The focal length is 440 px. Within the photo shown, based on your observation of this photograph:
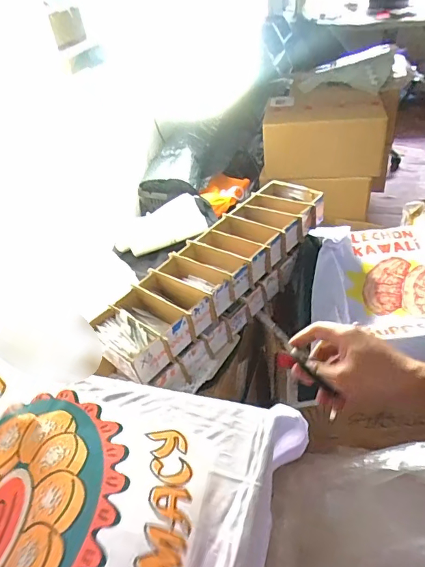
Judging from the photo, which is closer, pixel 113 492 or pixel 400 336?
pixel 113 492

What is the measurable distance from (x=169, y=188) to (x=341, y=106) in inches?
30.59

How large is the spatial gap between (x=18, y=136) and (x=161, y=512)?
4.952 ft

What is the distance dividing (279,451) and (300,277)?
578mm

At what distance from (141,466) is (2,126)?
4.841 ft

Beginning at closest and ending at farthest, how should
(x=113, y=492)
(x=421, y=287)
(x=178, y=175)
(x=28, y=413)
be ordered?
(x=113, y=492) → (x=28, y=413) → (x=421, y=287) → (x=178, y=175)

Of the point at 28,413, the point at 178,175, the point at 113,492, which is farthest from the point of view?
the point at 178,175

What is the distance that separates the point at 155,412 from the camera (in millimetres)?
549

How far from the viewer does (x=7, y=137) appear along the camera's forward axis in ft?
5.173

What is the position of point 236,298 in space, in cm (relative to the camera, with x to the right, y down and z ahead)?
(5.1, 3.1, 92.4)

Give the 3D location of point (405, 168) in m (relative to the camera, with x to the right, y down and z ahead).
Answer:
(1.142, -0.681, 2.598)

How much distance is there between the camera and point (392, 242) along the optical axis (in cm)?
111.9

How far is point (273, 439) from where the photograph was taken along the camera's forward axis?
526 mm

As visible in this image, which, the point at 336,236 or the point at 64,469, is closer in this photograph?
the point at 64,469

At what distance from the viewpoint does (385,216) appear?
2.196 metres

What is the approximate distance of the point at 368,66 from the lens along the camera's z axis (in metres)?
1.716

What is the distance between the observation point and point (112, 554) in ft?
1.315

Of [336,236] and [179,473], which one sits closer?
[179,473]

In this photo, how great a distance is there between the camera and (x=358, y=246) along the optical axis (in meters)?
1.121

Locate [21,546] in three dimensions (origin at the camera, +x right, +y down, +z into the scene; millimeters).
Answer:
(-177, 244, 407)

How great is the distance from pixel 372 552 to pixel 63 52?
1717 mm

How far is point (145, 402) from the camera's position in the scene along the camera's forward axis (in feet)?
1.865

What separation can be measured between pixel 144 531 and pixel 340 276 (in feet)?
2.447
